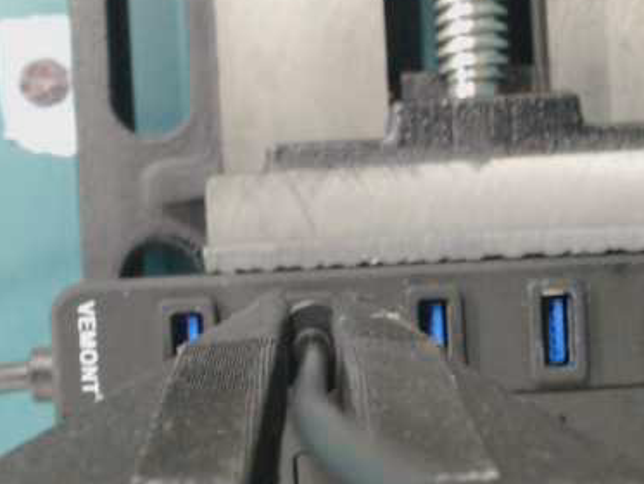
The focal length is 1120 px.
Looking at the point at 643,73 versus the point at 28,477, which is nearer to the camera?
the point at 28,477

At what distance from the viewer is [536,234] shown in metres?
0.191

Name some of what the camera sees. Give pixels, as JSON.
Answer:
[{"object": "USB", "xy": [308, 329]}]

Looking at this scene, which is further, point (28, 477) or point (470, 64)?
point (470, 64)

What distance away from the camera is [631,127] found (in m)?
0.199

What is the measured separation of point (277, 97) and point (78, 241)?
2.30 inches

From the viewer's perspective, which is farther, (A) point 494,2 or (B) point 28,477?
(A) point 494,2

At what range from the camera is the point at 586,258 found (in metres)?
0.191

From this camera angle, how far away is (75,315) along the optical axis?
18.9 centimetres

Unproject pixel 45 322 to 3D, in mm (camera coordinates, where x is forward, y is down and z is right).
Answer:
(243, 17, -60)

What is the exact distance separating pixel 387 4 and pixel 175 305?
0.077 meters

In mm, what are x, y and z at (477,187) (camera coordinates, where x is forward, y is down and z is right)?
(192, -9, 26)

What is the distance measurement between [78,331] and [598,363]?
3.46 inches

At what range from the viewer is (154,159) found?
235mm

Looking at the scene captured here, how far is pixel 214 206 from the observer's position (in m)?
0.192

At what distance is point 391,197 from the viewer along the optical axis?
191 mm

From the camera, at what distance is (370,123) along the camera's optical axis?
218 millimetres

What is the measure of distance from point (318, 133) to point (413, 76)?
0.071 feet
